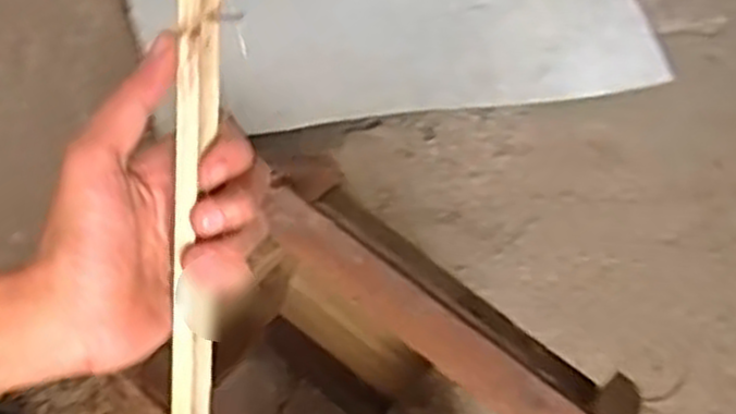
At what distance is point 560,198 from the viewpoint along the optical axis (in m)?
1.02

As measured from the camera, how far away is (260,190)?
36.5cm

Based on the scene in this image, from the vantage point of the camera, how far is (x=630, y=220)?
40.21 inches

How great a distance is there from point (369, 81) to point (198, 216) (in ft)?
2.33

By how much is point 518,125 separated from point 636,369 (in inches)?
12.30

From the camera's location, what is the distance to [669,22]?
3.985ft

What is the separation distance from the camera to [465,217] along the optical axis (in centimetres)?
97.7

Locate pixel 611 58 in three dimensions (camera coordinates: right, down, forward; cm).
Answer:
(27.2, -16.8, 112.2)

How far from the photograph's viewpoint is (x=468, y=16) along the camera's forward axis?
1.11 meters

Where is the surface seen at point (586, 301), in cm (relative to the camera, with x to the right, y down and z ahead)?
(21.4, 9.9, 94.1)

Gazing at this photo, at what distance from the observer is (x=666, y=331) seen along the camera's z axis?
93.6 centimetres

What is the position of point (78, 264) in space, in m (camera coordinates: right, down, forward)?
(-0.107, 0.021, 0.310)

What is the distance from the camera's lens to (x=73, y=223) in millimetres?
311

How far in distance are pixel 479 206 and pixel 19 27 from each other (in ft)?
1.89

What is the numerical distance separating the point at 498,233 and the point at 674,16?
43.3 cm

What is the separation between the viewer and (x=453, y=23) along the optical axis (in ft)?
3.62
